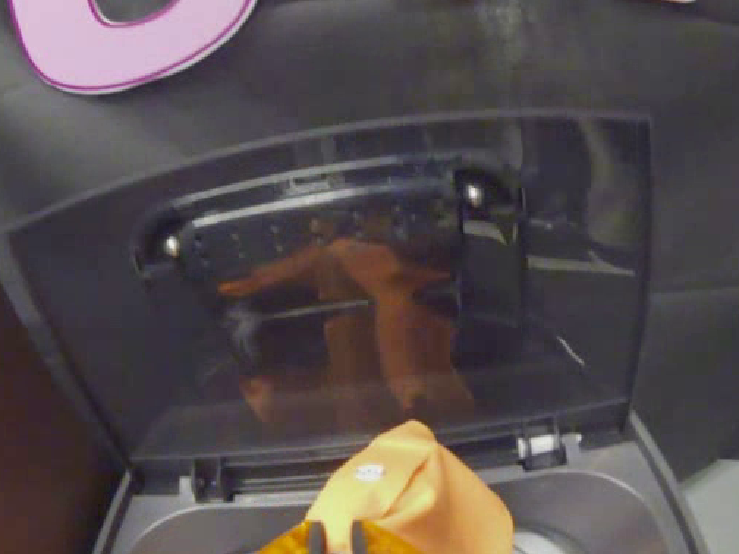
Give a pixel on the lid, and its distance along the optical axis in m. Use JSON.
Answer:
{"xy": [333, 287], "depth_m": 0.233}

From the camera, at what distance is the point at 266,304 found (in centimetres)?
23.5

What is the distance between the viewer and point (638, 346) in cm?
26.0

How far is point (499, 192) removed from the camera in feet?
0.711

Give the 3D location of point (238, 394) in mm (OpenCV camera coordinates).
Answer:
(-76, 77, 262)

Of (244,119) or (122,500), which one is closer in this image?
(122,500)

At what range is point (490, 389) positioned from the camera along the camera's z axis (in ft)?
0.885

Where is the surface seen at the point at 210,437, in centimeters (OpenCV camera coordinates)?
(-10.0, 11.4, 27.5)

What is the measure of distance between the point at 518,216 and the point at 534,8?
28.2 cm

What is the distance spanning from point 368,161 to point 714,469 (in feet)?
3.798

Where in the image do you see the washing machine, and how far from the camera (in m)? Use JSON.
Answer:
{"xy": [657, 550], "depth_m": 0.194}

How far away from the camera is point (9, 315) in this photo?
22.9 cm

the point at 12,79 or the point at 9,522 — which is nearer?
the point at 9,522

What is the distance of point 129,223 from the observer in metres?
0.212

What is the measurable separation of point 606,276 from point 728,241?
0.374 metres

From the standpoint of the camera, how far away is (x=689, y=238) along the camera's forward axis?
0.457 m

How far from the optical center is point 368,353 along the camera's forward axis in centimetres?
25.5

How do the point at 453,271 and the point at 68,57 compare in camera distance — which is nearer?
the point at 453,271

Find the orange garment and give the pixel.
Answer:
[427, 509]

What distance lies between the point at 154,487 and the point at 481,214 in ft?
0.956
